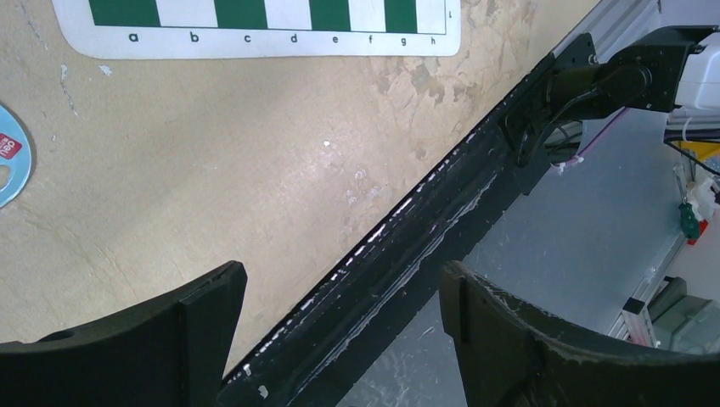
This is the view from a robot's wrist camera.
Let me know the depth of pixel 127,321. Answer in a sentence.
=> Pixel 127,321 sits about 8 centimeters away.
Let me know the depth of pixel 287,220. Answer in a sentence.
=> Pixel 287,220 sits about 32 centimeters away.
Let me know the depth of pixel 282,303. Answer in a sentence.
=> Pixel 282,303 sits about 33 centimeters away.
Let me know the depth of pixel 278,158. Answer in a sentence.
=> Pixel 278,158 sits about 30 centimeters away.
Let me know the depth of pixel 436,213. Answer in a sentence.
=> Pixel 436,213 sits about 40 centimeters away.
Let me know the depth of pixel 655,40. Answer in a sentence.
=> Pixel 655,40 sits about 35 centimeters away.
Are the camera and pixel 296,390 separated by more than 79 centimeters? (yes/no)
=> no
